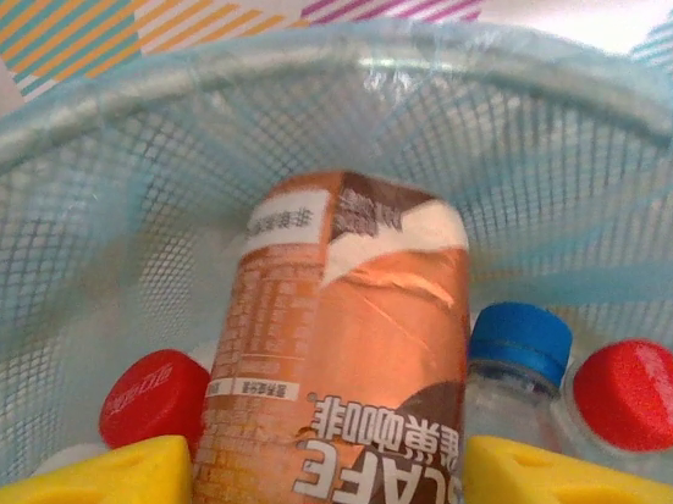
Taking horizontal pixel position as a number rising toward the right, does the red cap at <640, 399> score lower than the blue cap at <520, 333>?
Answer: no
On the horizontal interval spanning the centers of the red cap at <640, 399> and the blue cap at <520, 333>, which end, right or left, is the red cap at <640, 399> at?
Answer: right
